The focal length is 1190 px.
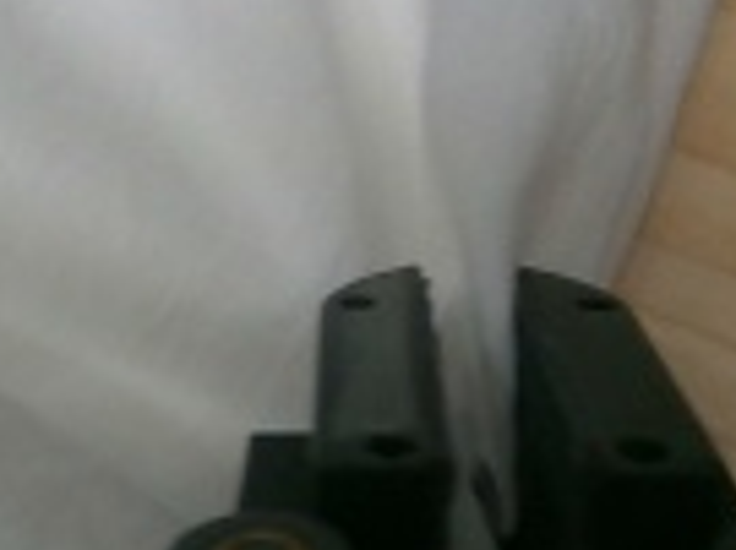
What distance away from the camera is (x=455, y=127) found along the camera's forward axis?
10.6 cm

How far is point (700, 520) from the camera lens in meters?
0.073

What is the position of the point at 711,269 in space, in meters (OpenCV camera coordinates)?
(0.033, 0.000, 0.115)

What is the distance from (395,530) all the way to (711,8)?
7.4cm

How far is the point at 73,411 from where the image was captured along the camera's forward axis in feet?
0.341

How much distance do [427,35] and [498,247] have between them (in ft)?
0.080

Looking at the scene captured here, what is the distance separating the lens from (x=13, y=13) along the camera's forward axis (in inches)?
5.08

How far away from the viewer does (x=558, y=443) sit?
8.0 cm

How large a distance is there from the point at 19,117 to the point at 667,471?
0.257 ft

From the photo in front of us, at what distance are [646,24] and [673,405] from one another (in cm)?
5.0

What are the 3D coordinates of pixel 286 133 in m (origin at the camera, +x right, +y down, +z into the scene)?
(-0.008, -0.013, 0.114)

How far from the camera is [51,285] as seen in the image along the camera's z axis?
111mm

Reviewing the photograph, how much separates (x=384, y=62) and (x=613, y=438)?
5.0 centimetres

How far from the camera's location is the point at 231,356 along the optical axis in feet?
0.340

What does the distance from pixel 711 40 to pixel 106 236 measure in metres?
0.064

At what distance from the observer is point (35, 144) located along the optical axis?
0.120m

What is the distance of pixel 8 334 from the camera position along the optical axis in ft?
0.356

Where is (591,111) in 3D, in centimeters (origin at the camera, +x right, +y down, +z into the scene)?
(2.0, -1.5, 11.0)
